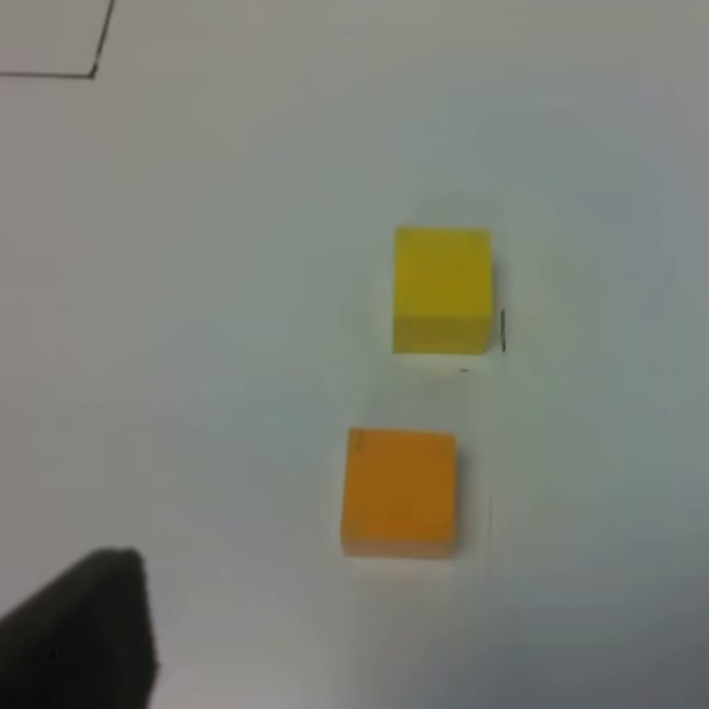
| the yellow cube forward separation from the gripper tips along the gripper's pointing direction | 24.8cm. |
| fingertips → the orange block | 20.5cm. |
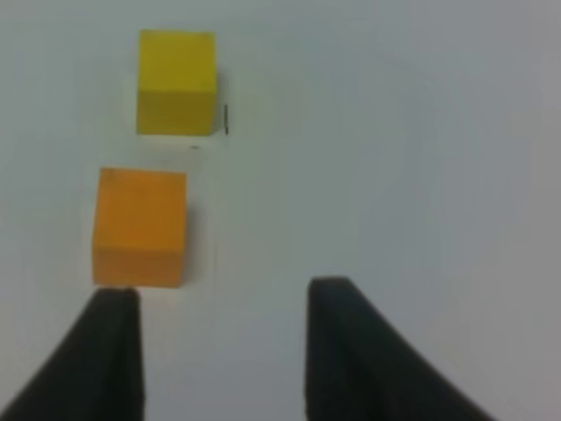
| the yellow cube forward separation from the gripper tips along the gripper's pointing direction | 28.8cm. |
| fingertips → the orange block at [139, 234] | 24.3cm. |
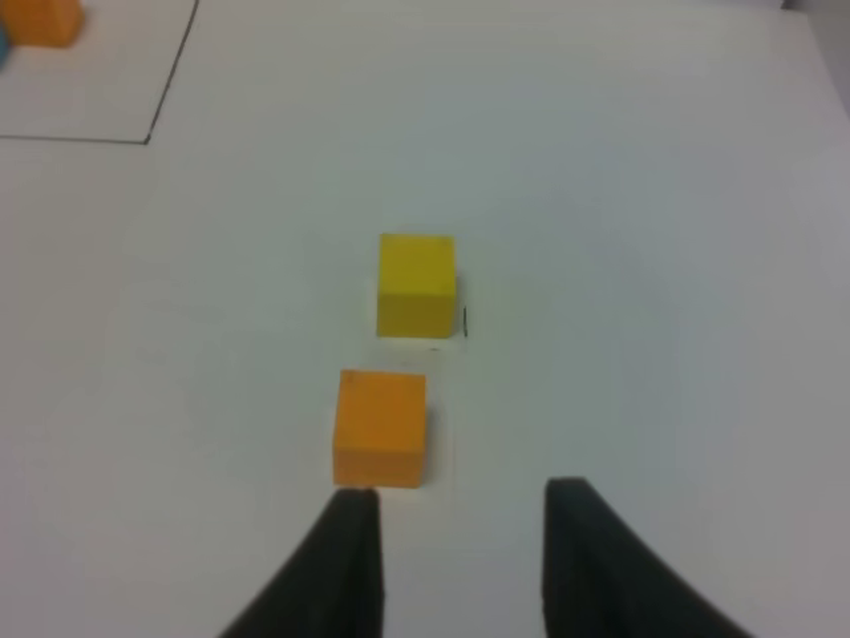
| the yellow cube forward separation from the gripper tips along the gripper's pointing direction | 29.5cm. |
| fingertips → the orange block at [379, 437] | 24.1cm. |
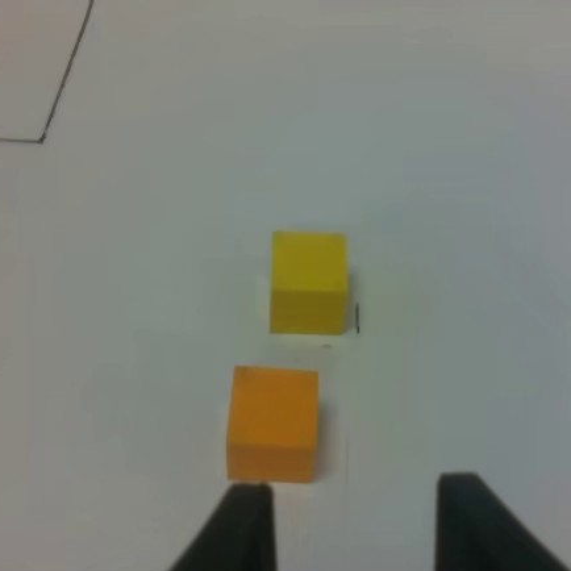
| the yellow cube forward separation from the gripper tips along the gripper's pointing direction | 30.5cm. |
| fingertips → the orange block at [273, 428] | 24.3cm. |
